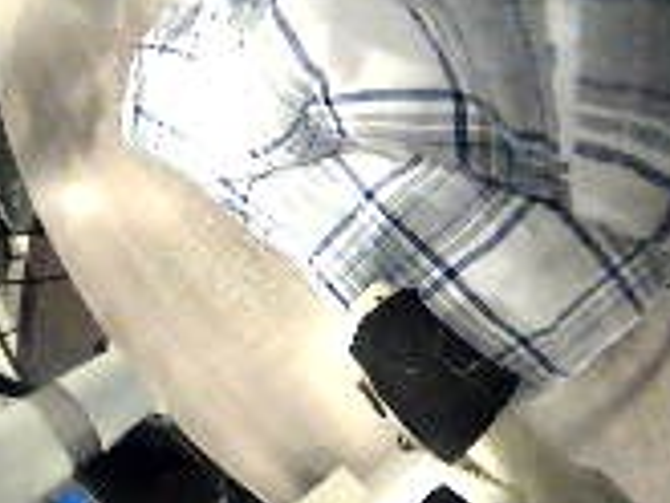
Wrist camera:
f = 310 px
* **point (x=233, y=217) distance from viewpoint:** 0.15 metres
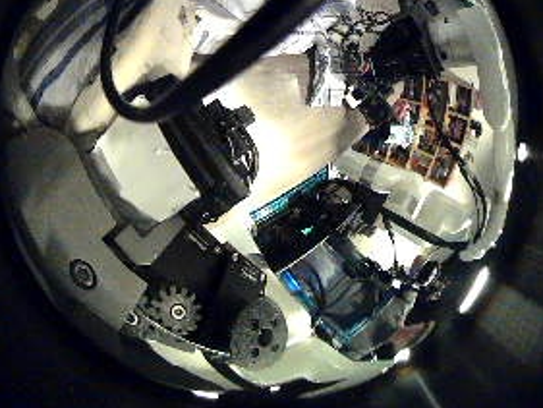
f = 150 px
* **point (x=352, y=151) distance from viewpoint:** 0.46 metres
